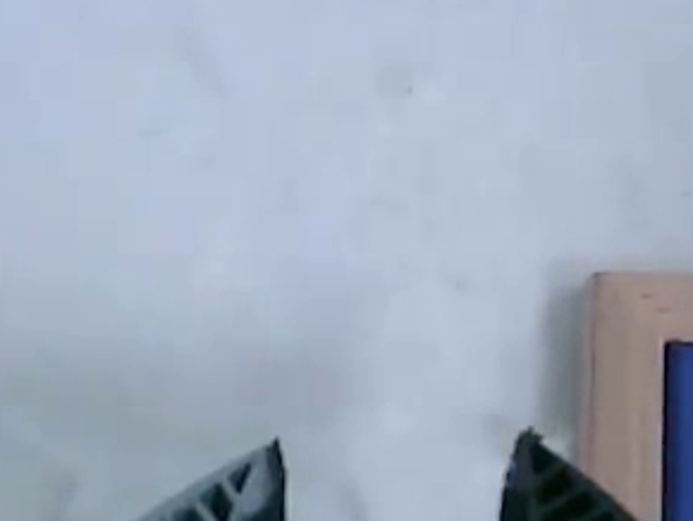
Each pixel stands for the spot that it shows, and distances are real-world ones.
Operator: Can you measure the spot at pixel (x=450, y=22) to the spot at pixel (x=359, y=460)?
Robot: 6.2 cm
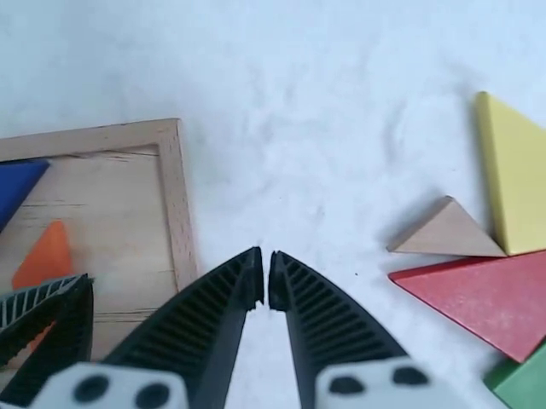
Operator: Can you measure the spot at pixel (x=117, y=190) to the spot at pixel (x=301, y=159)?
Robot: 8.2 cm
